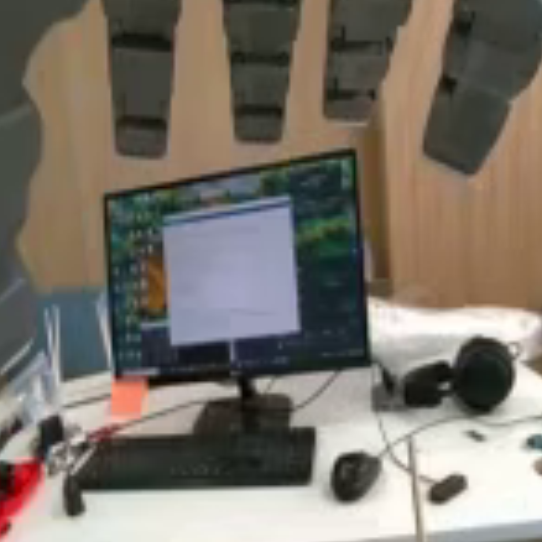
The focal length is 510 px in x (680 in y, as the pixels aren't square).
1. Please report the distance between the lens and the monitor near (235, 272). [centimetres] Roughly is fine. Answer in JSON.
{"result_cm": 105}
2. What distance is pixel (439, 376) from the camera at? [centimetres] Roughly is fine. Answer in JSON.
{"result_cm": 105}
